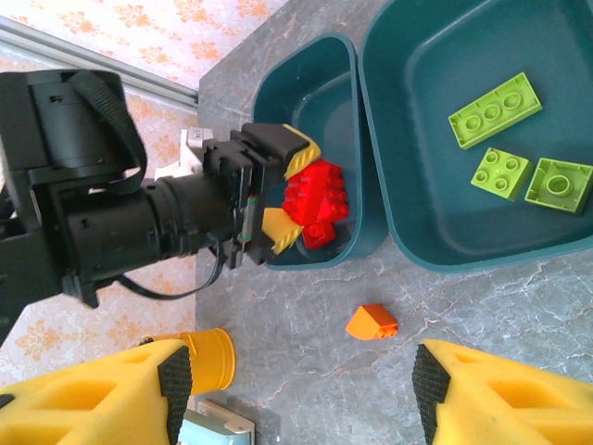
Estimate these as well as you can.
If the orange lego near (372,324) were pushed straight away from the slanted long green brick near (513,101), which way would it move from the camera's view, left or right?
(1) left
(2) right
1

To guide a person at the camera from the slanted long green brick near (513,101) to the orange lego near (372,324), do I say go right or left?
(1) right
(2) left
2

